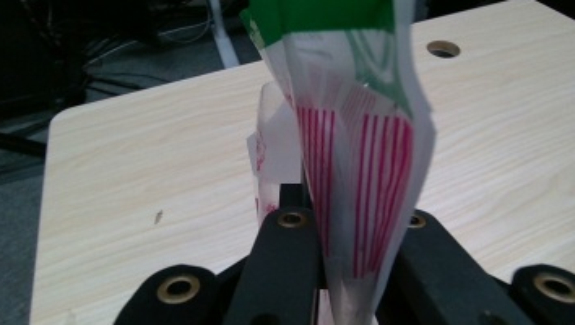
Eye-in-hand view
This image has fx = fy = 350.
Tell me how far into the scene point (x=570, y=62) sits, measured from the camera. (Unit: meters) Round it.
0.48 m
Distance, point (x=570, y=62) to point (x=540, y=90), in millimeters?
95 mm
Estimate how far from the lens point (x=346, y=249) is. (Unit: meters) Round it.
0.07 m
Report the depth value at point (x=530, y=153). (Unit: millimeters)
376 mm
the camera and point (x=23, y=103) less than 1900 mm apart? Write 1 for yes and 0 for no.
1
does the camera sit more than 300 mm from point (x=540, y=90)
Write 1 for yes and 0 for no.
1
